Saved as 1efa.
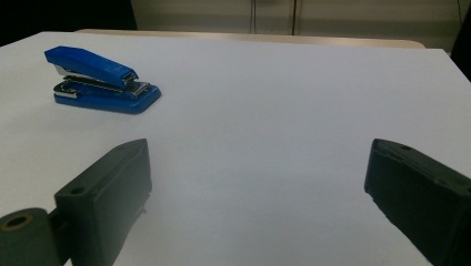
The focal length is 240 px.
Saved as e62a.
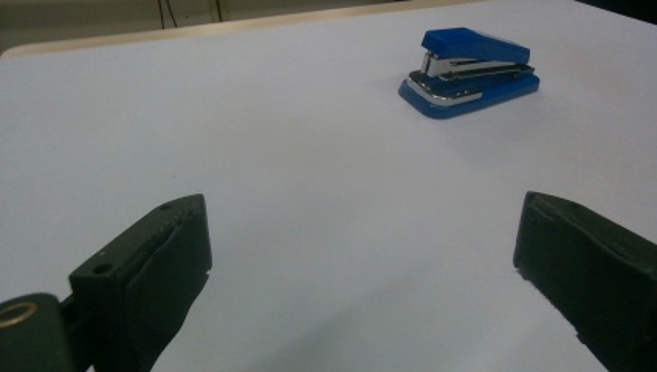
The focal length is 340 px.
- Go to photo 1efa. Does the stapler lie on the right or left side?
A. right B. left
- B
